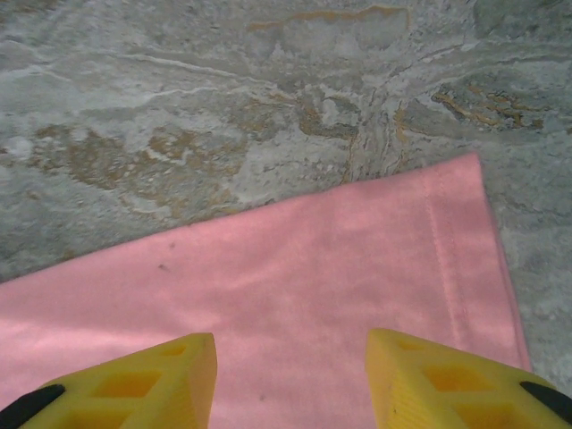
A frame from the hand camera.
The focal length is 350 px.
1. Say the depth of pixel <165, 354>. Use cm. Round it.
8
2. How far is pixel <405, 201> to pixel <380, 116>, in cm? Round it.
4
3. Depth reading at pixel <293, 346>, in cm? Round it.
16
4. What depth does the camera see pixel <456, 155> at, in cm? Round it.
14
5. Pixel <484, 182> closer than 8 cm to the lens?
No.
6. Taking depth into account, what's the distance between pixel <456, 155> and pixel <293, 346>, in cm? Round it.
11
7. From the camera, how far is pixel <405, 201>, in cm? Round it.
14
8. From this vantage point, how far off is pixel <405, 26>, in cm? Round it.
14
